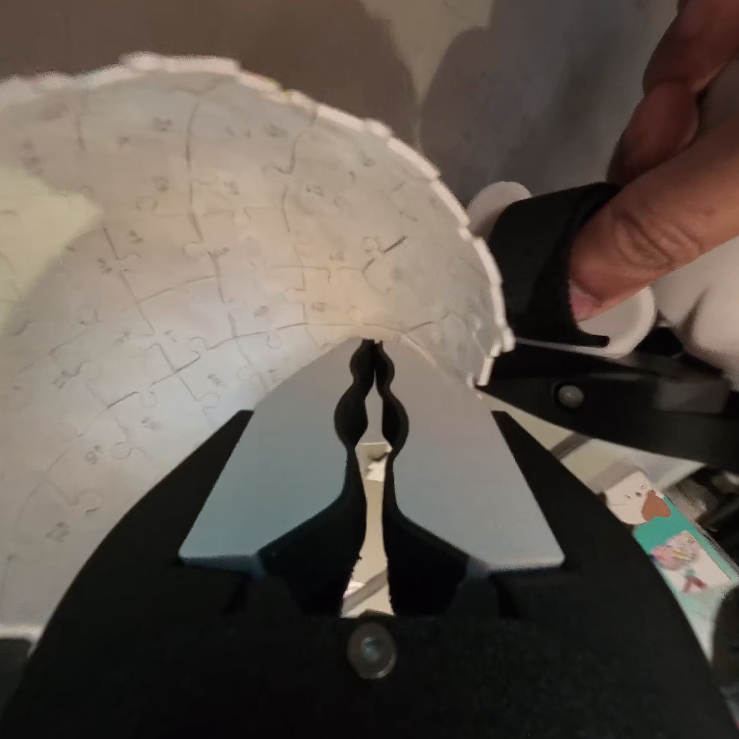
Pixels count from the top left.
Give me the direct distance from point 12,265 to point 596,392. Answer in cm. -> 12.8
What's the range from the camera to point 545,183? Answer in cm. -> 15.4
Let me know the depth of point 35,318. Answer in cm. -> 9.7
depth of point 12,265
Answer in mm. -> 85
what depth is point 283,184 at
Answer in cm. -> 10.0
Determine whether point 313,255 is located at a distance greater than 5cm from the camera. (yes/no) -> yes
